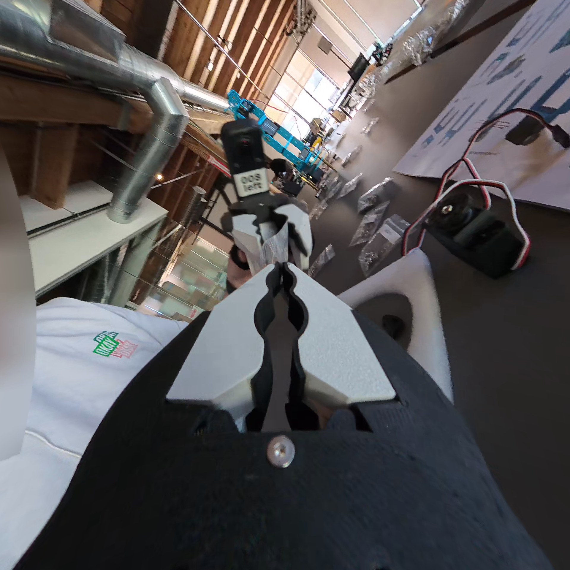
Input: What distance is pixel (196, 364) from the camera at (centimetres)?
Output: 7
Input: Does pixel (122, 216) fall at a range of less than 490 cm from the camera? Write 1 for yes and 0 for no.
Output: 1
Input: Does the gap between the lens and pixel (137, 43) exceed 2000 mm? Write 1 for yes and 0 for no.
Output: 1
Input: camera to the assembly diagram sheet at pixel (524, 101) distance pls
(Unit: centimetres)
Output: 17
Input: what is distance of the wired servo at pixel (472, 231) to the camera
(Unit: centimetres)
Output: 12
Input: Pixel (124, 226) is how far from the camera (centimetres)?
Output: 347
